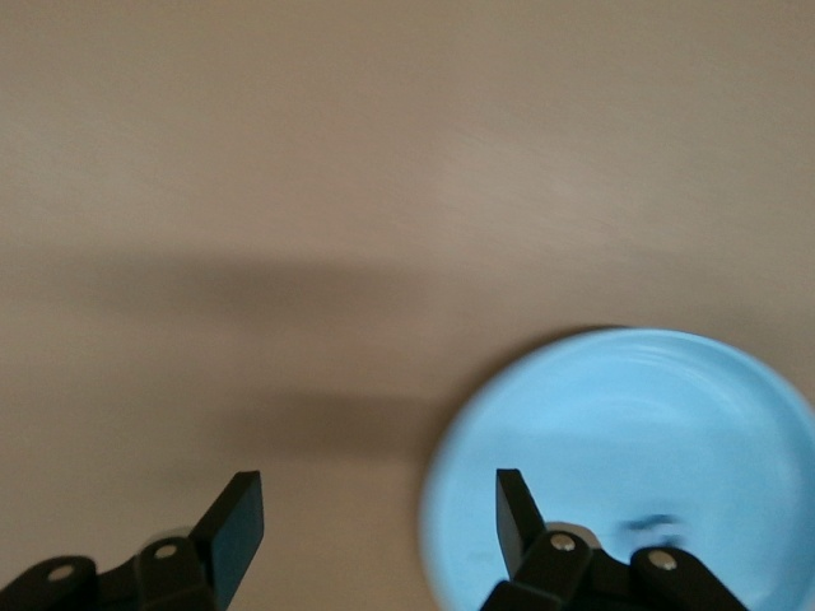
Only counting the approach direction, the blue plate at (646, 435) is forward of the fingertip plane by 8.6 cm.
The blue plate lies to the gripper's right.
